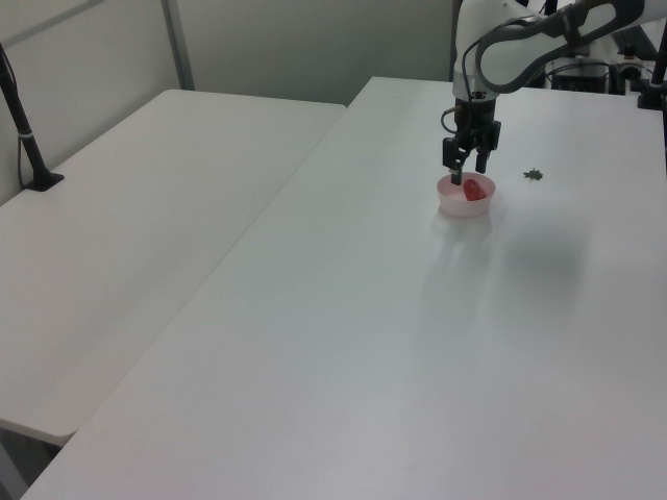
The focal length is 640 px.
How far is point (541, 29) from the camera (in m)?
0.95
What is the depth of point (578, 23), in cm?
92.1
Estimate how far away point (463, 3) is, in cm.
108.8
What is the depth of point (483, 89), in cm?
113.3
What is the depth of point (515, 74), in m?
0.99
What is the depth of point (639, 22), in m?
0.91
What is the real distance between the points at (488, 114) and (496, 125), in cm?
8.2
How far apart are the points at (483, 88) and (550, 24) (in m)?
0.20
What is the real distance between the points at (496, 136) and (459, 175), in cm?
11.2
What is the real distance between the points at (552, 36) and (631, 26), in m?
0.11
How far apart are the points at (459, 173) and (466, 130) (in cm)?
8.8
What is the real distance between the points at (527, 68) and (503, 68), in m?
0.04
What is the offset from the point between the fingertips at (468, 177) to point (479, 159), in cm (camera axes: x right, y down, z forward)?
2.4, -3.6, 0.3
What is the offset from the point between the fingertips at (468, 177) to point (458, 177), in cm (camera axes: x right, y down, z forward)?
-2.8, 0.4, -3.5
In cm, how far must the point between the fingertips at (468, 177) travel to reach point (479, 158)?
4.5
